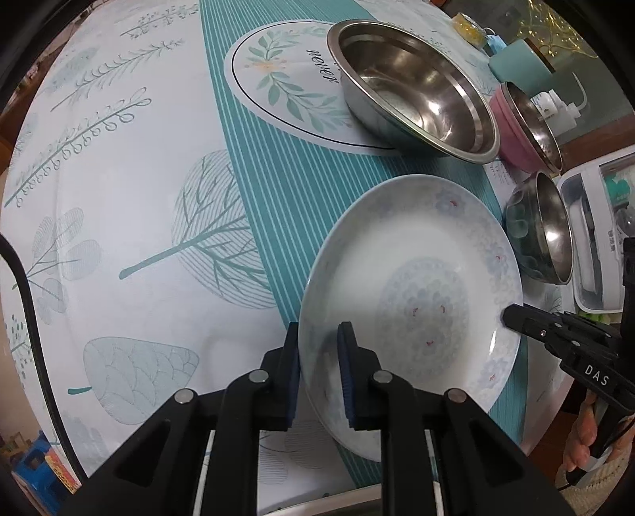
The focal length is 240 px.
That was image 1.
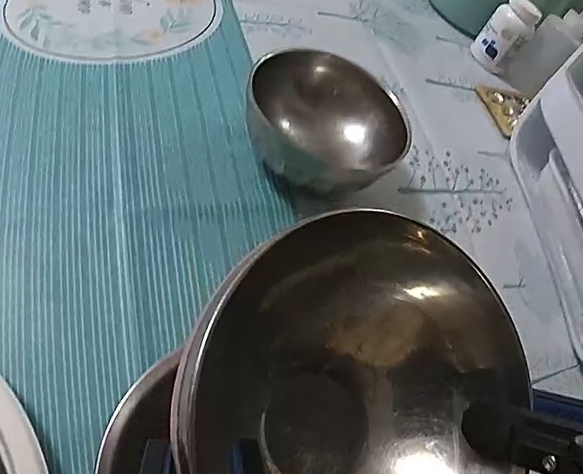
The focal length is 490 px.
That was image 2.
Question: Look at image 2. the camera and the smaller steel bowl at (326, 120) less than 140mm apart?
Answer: no

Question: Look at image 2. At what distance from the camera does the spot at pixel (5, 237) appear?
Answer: 250mm

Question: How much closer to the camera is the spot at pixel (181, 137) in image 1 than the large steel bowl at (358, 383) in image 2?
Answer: 48mm

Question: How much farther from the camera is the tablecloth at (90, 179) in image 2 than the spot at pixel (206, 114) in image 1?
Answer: 159mm

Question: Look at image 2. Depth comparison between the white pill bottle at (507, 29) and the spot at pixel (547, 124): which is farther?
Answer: the white pill bottle at (507, 29)

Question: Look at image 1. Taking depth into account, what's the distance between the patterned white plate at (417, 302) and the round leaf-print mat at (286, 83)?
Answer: 184mm

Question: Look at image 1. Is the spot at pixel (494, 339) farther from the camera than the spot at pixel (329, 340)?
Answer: yes

